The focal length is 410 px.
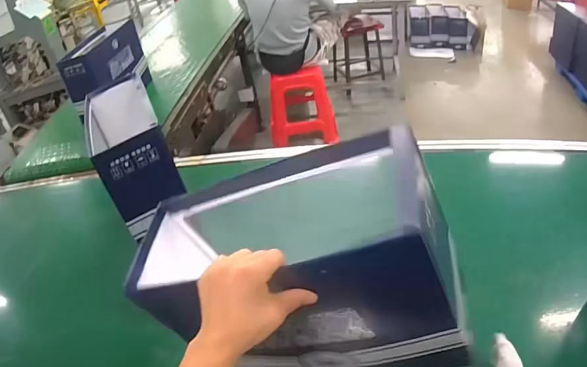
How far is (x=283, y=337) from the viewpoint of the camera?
0.50 metres

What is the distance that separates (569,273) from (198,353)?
77.1cm

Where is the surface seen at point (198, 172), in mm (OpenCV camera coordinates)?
(-300, -38, 1274)

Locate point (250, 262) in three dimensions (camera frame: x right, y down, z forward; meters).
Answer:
(-0.041, 0.073, 0.376)

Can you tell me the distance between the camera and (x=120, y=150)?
2.599ft

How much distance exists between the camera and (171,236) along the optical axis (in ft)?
1.99

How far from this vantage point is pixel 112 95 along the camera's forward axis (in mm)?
1006

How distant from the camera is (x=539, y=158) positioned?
99.8 centimetres

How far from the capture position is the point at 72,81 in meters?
1.35

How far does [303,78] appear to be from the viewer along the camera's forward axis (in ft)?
7.23

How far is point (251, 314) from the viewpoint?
0.36 metres

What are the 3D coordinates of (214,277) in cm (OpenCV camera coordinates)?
(-7.5, 8.8, 37.5)

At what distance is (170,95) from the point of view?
1595 millimetres
